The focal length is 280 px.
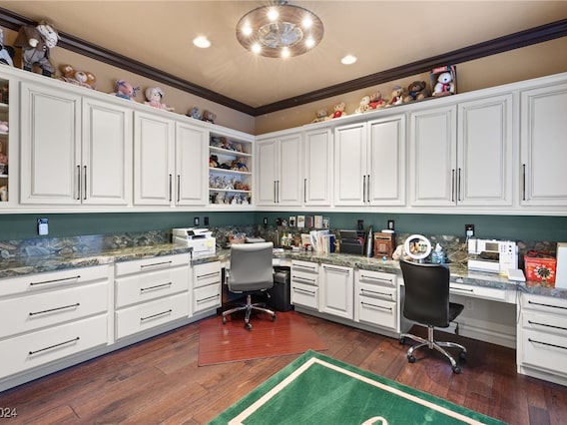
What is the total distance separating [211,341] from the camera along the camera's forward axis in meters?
2.94

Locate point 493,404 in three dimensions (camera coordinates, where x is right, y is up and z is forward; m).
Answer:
(1.48, -1.36, 2.01)

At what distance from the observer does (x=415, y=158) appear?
3070mm

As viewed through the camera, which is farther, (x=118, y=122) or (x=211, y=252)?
(x=211, y=252)

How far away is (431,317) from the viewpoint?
8.11ft

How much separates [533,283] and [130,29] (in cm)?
415

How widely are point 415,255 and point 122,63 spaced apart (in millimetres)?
3830

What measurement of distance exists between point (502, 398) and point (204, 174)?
144 inches

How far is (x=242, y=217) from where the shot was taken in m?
4.71

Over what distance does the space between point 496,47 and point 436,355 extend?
10.1ft

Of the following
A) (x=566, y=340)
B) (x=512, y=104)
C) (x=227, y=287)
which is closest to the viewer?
(x=566, y=340)

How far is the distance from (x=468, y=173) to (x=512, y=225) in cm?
68

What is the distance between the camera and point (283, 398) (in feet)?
6.77

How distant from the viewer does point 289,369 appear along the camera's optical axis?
243cm

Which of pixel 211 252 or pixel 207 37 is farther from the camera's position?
pixel 211 252

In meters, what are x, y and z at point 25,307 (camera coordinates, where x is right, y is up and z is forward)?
(-1.98, -0.73, 2.14)

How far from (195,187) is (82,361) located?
2.12 meters

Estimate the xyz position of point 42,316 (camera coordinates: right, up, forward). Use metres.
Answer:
(-1.92, -0.83, 2.22)

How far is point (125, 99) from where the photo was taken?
2.94 metres

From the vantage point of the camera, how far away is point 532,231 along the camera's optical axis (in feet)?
8.88

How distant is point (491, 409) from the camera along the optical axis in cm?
196

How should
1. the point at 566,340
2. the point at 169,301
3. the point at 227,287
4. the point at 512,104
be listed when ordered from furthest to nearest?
the point at 227,287 → the point at 169,301 → the point at 512,104 → the point at 566,340

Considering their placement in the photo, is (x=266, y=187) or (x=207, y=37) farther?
(x=266, y=187)
